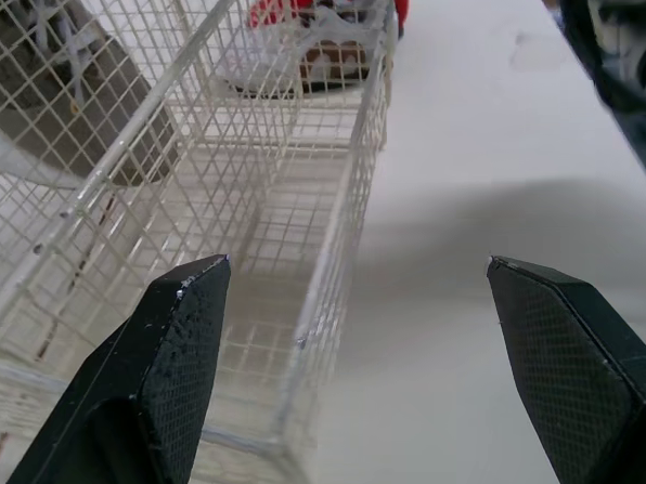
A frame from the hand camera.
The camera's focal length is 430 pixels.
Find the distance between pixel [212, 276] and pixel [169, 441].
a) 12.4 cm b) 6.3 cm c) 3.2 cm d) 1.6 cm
c)
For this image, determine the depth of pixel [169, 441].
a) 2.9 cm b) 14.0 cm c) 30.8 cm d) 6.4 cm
d)
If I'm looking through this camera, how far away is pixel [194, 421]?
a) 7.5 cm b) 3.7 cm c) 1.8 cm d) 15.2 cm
a)
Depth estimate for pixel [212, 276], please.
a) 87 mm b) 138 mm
a)
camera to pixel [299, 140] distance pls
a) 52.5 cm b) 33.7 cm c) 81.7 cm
b)
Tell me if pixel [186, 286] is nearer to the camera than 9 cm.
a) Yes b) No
a)
